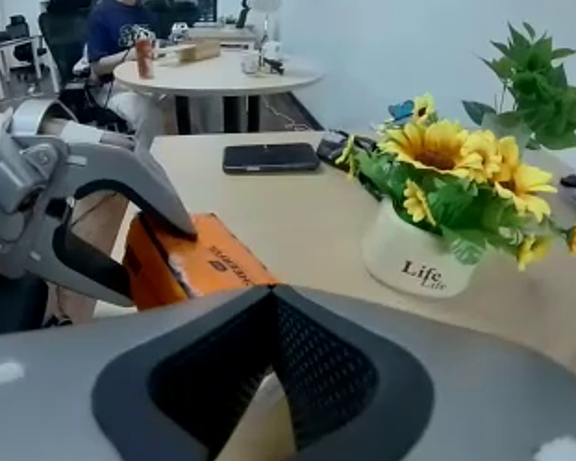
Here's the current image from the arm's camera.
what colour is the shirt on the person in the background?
Dark blue
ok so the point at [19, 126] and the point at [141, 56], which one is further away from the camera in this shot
The point at [141, 56]
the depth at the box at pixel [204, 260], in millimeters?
188 mm
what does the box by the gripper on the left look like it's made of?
Cardboard, by the look of it
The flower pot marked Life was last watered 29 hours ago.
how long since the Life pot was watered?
It was last watered 29 hours ago.
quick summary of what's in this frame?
A wrist-view of an office desk with a pot of sunflowers, a flat black device and a box at a gray gripper, with someone sitting near a round table behind.
